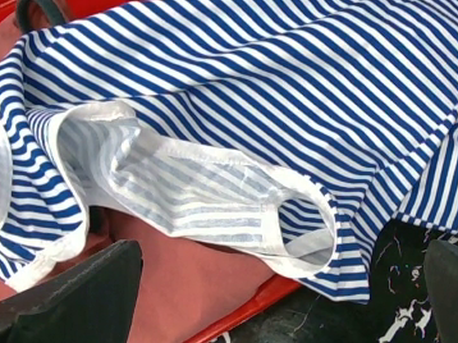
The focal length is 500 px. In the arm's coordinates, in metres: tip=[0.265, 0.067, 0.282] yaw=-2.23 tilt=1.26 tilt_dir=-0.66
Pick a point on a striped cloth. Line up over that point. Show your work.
Striped cloth: at (270, 120)
Spot straight below the gripper: (285, 342)
Error right in the image ≈ -0.009 m
Error up in the image ≈ 0.139 m
Image right, in the arm's axes = (cos(yaw), sin(yaw)) = (cos(-2.23), sin(-2.23)) = (-0.612, -0.790)
Image up, in the arm's axes = (-sin(yaw), cos(yaw)) = (0.790, -0.612)
Move = error right × image right + error up × image up = -0.009 × (-0.612, -0.790) + 0.139 × (0.790, -0.612) = (0.115, -0.078) m
Goal = tip + move = (0.265, 0.067) + (0.115, -0.078) = (0.380, -0.011) m
Distance to move = √(0.115² + (-0.078)²) = 0.139 m
Lined up before the move (within 0.02 m)? 0.139 ≥ 0.02, so no
